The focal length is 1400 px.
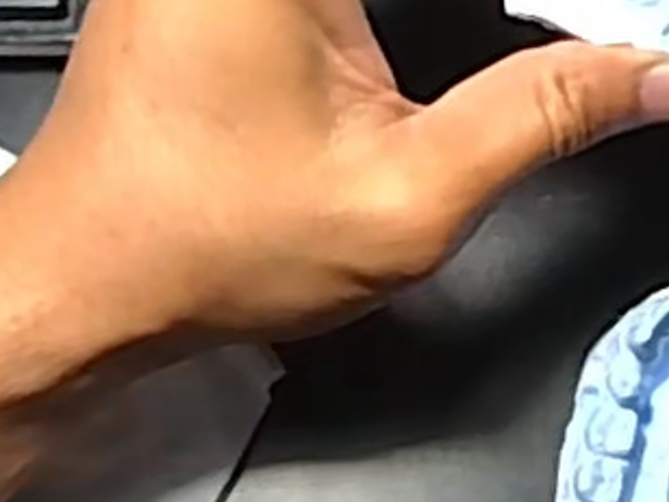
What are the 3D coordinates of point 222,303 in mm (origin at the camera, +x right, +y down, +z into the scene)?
(-19, 9, 243)

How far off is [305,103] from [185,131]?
0.066 ft

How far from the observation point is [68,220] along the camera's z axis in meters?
0.241

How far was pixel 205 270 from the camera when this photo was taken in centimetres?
23.9

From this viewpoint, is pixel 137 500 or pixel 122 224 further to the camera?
pixel 137 500

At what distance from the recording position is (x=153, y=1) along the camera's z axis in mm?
230

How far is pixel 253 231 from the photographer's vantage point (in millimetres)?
236

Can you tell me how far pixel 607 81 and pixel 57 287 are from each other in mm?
103

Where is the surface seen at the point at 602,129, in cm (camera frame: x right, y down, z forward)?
(4.9, -2.2, 25.5)

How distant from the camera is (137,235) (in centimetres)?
23.7

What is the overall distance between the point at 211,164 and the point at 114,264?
24mm

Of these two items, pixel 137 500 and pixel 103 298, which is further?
pixel 137 500

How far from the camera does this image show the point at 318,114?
234 mm

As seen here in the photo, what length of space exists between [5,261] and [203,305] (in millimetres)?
34

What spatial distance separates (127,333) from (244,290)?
22 mm

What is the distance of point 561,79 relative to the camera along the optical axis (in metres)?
0.249

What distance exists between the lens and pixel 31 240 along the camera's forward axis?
24.2 cm

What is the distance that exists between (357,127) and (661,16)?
6.0 centimetres

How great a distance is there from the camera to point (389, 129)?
0.241 metres

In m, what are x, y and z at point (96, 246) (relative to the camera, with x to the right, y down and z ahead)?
(-0.040, -0.001, 0.239)
